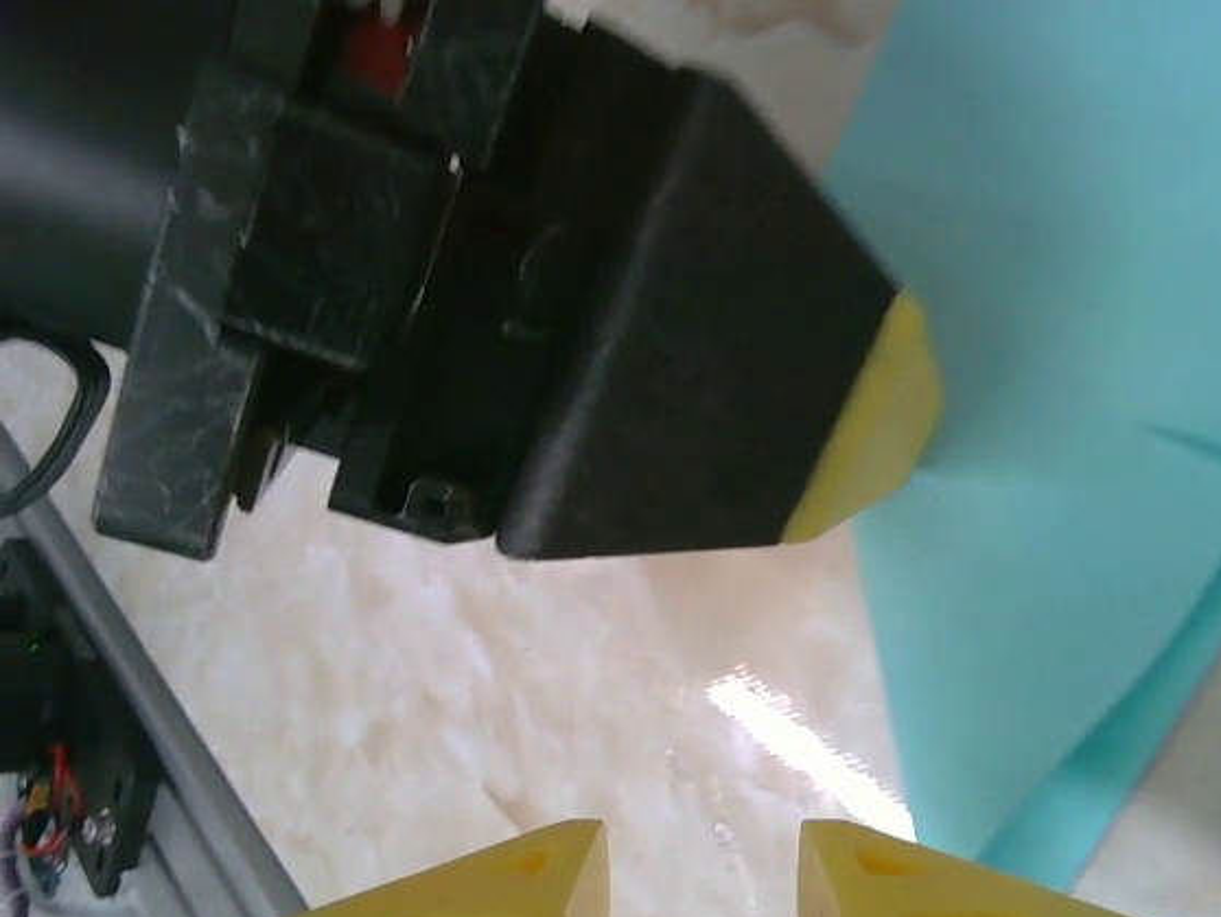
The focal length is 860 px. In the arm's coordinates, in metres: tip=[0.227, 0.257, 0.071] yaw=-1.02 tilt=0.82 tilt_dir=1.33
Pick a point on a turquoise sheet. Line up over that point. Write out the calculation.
Turquoise sheet: at (1134, 202)
Spot straight below the gripper: (928, 774)
Error right in the picture ~ 0.036 m
Error up in the picture ~ 0.088 m
Picture right, in the arm's axes = (cos(yaw), sin(yaw)) = (cos(-1.02), sin(-1.02)) = (0.523, -0.852)
Picture up, in the arm's axes = (-sin(yaw), cos(yaw)) = (0.852, 0.523)
Move = error right * picture right + error up * picture up = 0.036 * (0.523, -0.852) + 0.088 * (0.852, 0.523) = (0.094, 0.015) m
Target = tip + move = (0.227, 0.257) + (0.094, 0.015) = (0.321, 0.272) m
Distance to move = sqrt(0.094**2 + 0.015**2) = 0.095 m
Lined up to begin with (within 0.02 m)? 0.095 >= 0.02, so no
